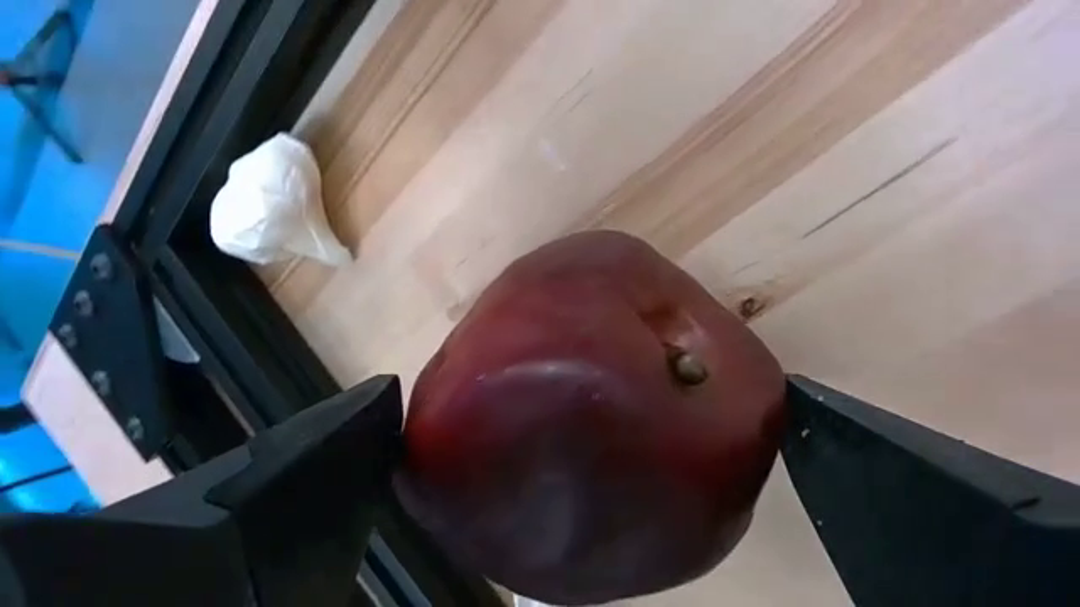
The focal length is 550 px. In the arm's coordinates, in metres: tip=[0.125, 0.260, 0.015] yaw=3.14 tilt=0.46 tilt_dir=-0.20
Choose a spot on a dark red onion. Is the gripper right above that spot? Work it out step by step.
Dark red onion: pixel (589, 413)
Going straight down, the gripper lands at: (594, 403)
Error right in the image ≈ 0.012 m
Error up in the image ≈ 0.014 m
Image right, in the arm's axes = (cos(yaw), sin(yaw)) = (cos(3.14), sin(3.14)) = (-1.000, 0.002)
Image up, in the arm's axes = (-sin(yaw), cos(yaw)) = (-0.002, -1.000)
Move = error right * image right + error up * image up = 0.012 * (-1.000, 0.002) + 0.014 * (-0.002, -1.000) = (-0.012, -0.014) m
Target = tip + move = (0.125, 0.260) + (-0.012, -0.014) = (0.113, 0.246) m
Distance to move = sqrt((-0.012)^2 + (-0.014)^2) = 0.018 m
Lined up (within 0.02 m)? 0.018 < 0.02, so yes
